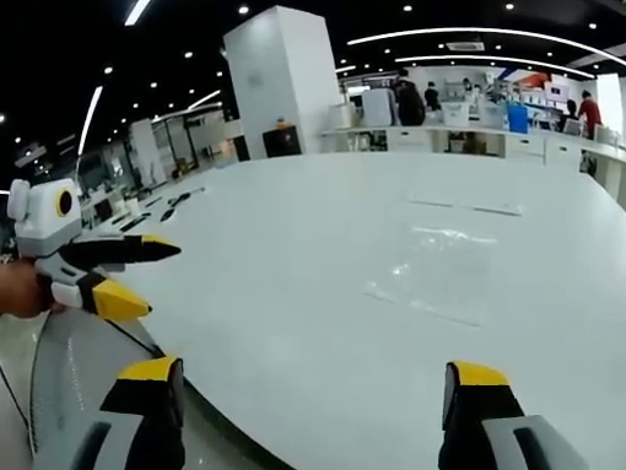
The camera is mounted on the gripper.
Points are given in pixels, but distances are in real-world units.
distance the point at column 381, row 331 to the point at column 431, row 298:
8.5 centimeters
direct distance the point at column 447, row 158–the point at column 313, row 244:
76.9 centimeters
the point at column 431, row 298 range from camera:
30.5 centimeters
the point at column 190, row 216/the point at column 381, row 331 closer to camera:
the point at column 381, row 331
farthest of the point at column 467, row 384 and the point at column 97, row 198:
the point at column 97, row 198
